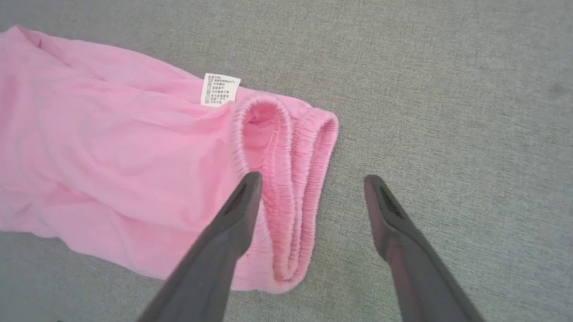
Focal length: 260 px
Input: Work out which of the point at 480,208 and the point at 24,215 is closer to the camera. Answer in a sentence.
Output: Comparing the point at 480,208 and the point at 24,215, the smaller distance from the camera belongs to the point at 480,208.
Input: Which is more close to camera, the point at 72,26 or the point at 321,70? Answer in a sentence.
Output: Comparing the point at 72,26 and the point at 321,70, the smaller distance from the camera belongs to the point at 321,70.
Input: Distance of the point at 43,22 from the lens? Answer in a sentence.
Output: Looking through the camera, the point at 43,22 is about 10.5 in away.
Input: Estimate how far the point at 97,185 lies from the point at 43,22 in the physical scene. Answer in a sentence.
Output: The point at 43,22 and the point at 97,185 sit about 8.8 in from each other.
